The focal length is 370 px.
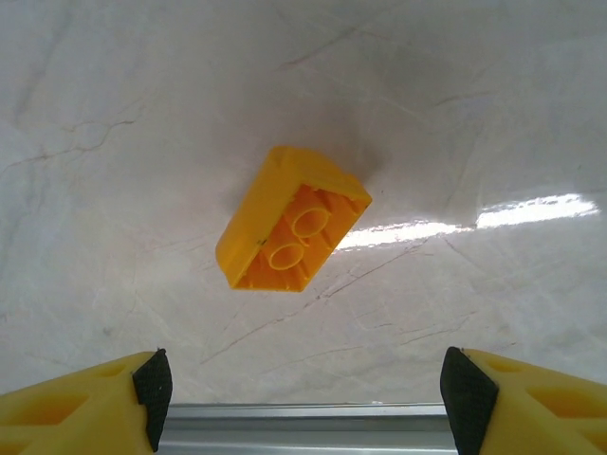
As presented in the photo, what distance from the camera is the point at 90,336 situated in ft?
0.69

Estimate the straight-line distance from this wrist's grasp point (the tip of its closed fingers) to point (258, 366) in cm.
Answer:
10.4

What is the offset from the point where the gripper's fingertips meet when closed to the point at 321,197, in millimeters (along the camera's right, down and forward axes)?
(6, -45, 27)

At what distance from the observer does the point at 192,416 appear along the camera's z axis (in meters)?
0.22

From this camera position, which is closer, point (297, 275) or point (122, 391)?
point (122, 391)

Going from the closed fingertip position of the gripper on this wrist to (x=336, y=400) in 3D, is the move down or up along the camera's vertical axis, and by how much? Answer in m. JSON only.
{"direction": "down", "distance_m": 0.051}

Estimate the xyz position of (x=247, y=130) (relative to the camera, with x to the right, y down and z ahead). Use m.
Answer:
(-0.020, -0.037, 0.140)

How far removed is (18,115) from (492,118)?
19.1 centimetres

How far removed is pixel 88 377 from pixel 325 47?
0.11 metres

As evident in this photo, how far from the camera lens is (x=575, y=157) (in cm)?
11.8

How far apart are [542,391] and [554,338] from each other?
0.09 meters

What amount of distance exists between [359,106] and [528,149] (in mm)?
57

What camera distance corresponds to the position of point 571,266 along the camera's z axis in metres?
0.13

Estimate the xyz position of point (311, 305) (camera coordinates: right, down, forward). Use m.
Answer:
(0.006, 0.034, 0.165)

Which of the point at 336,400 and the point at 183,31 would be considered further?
the point at 336,400

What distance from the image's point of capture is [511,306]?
0.469 ft

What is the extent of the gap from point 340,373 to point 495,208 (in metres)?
0.10

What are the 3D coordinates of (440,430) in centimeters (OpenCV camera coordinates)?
(7.0, 10.1, 18.4)

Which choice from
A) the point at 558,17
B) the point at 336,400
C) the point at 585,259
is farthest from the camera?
the point at 336,400

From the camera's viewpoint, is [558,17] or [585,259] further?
[585,259]

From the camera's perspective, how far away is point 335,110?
13.0cm

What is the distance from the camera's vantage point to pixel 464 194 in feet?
0.43

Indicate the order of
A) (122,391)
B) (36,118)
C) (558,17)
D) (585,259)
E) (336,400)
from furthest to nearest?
(336,400) > (36,118) > (585,259) > (558,17) > (122,391)

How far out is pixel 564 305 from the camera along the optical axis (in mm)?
138

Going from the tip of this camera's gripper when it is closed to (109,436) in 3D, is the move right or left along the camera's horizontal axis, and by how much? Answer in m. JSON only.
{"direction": "left", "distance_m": 0.035}

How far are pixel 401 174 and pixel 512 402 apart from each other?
85 mm

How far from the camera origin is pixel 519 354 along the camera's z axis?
0.15 metres
